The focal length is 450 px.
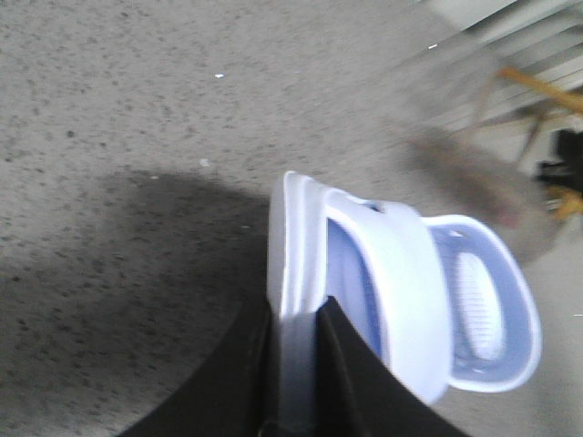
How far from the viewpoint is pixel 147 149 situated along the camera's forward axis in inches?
8.76

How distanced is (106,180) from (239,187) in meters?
0.080

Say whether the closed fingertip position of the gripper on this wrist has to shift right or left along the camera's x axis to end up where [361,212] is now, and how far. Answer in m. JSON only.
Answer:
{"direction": "right", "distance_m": 0.027}

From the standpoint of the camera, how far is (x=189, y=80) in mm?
256

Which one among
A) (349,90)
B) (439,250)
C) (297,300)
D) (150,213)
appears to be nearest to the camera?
(297,300)

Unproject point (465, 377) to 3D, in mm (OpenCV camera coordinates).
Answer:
(87, 88, 226)

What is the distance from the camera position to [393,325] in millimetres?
160

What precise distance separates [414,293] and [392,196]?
230 mm

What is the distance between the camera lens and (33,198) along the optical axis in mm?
178

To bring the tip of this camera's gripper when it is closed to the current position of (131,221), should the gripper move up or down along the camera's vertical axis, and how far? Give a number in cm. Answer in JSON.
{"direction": "up", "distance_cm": 2.3}

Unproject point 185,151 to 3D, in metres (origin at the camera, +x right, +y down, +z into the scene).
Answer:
(-0.057, -0.026, 0.240)

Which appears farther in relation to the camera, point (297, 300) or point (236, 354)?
point (297, 300)

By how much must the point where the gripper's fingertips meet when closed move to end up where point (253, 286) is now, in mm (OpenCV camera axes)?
(-21, 15, 133)

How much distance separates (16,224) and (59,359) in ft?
0.174

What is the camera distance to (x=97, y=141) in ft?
0.671

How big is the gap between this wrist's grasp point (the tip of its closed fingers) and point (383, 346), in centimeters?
5.9

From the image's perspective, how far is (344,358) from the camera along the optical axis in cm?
8.3

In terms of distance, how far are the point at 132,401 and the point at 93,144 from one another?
111mm

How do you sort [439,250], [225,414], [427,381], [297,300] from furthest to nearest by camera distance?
[439,250] > [427,381] > [297,300] > [225,414]

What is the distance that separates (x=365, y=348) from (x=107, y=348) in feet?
0.439

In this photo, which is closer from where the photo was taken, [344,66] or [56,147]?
[56,147]

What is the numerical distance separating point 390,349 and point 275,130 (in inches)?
7.12

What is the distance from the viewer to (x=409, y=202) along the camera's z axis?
16.62 inches

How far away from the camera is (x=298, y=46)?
353 mm

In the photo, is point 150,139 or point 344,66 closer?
point 150,139

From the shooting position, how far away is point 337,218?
0.486 feet

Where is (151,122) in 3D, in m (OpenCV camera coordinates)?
(-0.071, -0.040, 0.229)
